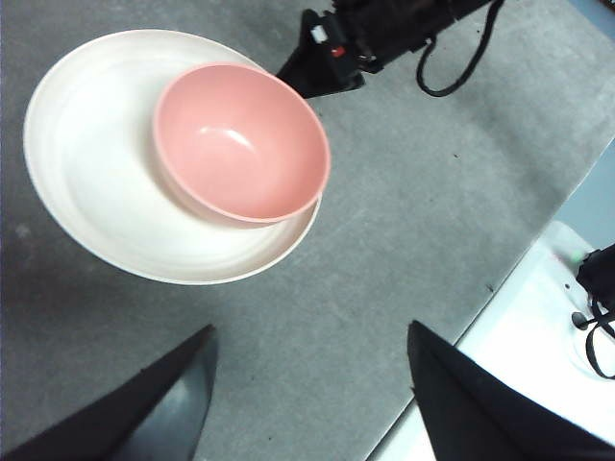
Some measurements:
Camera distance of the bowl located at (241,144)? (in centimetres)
Roughly 35.6 centimetres from the viewpoint.
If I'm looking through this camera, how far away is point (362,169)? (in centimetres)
Depth: 44.9 centimetres.
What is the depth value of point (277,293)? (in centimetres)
Roughly 35.9 centimetres.
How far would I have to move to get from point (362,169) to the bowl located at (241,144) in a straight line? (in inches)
That's roughly 5.6 inches.
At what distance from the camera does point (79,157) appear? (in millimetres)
Close to 292 millimetres.
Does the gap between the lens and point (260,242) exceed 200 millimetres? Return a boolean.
true
